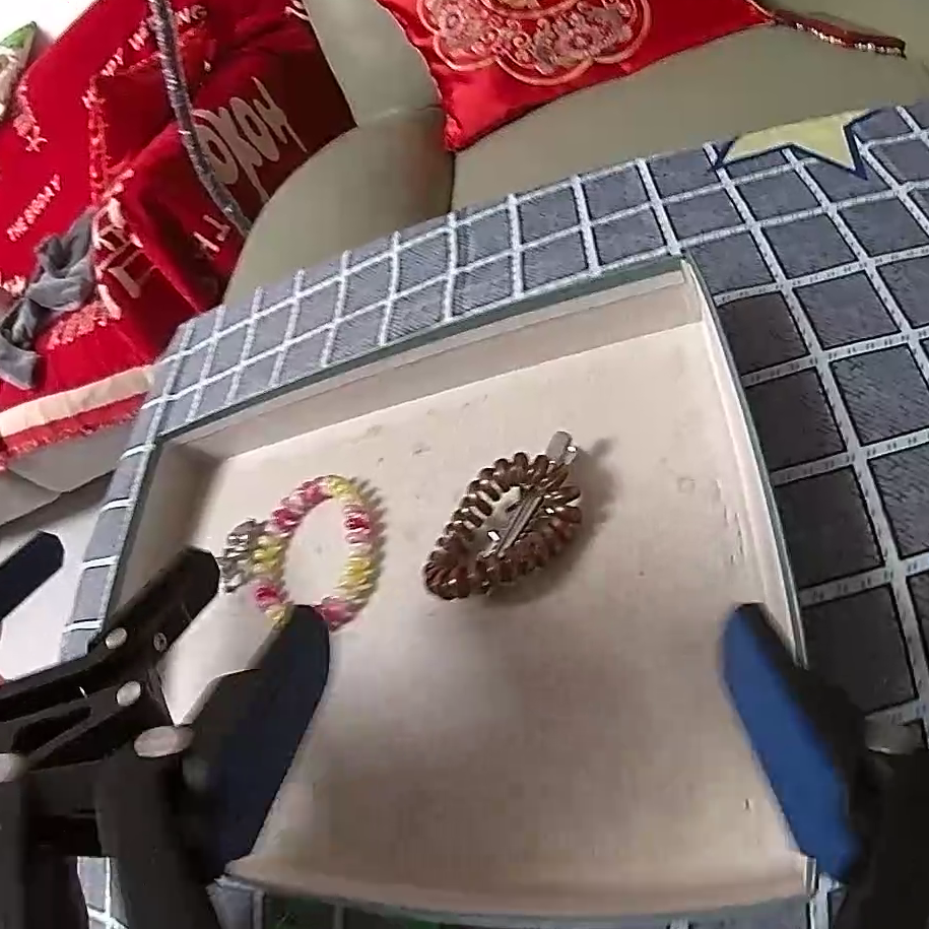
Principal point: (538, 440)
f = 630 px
**Question:** Relative to the camera, where is the brown coil hair clip? Axes are x forward, y left, z up; units are m.
**Answer:** (0.211, 0.012, -0.032)

